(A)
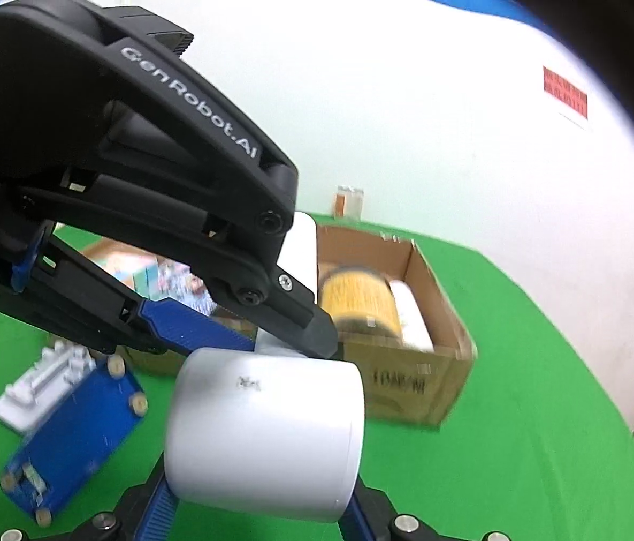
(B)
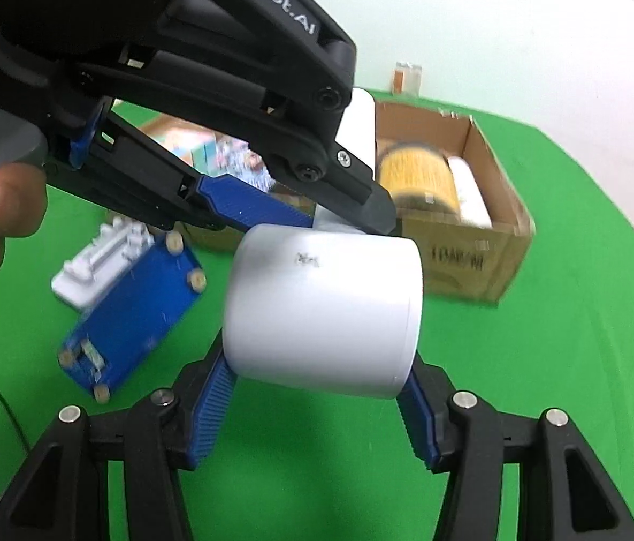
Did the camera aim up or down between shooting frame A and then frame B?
Down.
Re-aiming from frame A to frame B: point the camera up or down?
Down.
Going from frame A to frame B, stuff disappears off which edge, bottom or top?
Top.
